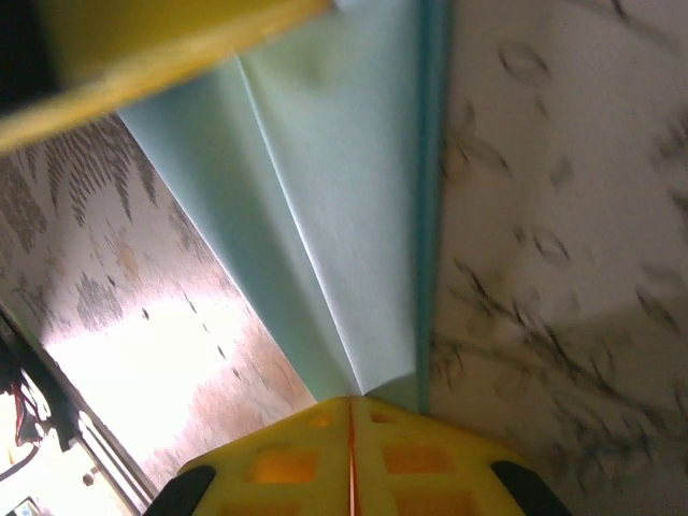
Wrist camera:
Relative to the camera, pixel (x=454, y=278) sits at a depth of 67 mm.
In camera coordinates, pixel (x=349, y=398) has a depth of 88 mm.
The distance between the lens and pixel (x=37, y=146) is 162 mm.
